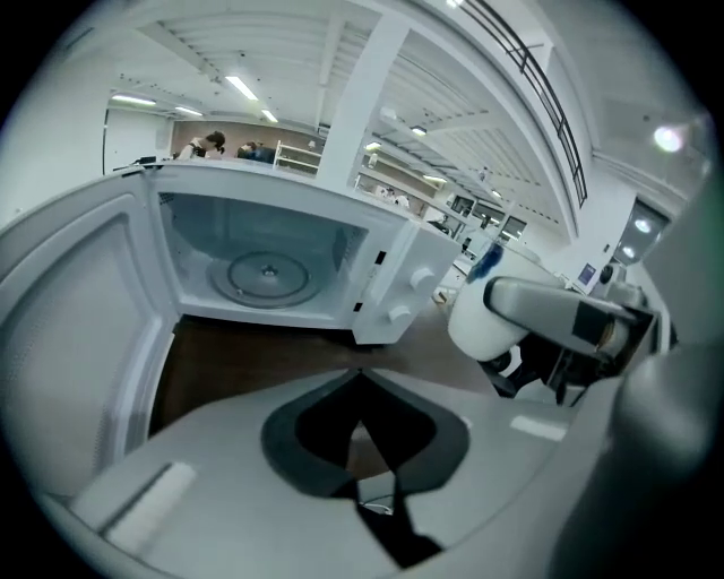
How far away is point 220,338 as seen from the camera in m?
0.225

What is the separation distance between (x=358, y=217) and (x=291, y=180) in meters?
0.088

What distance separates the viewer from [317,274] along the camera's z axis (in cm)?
37.6

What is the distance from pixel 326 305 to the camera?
31.3 cm

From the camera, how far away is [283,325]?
27.0 cm

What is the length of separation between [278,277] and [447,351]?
17.29 inches

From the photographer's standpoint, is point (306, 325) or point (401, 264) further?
point (306, 325)

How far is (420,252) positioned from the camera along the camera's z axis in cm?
21.7

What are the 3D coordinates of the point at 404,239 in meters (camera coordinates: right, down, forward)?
(0.059, -0.067, 0.216)

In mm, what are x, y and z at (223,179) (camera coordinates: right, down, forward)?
(-141, -115, 130)

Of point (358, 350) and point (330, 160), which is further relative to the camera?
point (330, 160)

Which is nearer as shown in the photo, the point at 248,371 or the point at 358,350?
the point at 248,371

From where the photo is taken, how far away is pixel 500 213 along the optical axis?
4.233 m

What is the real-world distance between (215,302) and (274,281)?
115mm

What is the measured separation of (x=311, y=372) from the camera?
0.248m

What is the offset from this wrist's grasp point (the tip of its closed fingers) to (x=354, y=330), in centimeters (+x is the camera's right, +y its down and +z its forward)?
(-1.8, 2.3, 20.4)

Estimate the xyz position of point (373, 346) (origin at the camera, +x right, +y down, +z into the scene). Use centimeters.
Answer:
(2.8, 11.6, 33.8)

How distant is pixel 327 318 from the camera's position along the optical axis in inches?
11.47

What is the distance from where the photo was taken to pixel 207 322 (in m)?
0.234

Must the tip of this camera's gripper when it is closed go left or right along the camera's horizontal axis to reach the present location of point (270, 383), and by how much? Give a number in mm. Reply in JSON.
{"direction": "left", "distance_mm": 134}

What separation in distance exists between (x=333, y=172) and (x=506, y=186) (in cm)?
434.8

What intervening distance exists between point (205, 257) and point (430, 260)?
16.75 inches

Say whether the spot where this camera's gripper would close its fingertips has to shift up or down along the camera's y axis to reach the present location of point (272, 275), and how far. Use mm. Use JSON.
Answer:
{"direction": "up", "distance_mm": 83}

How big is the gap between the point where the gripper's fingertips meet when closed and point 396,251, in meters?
0.164

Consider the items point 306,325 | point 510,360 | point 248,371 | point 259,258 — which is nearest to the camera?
point 248,371

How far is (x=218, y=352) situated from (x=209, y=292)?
10.1 centimetres

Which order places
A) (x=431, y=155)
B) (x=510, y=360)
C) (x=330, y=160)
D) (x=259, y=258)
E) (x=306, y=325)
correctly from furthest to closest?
(x=431, y=155)
(x=330, y=160)
(x=510, y=360)
(x=259, y=258)
(x=306, y=325)
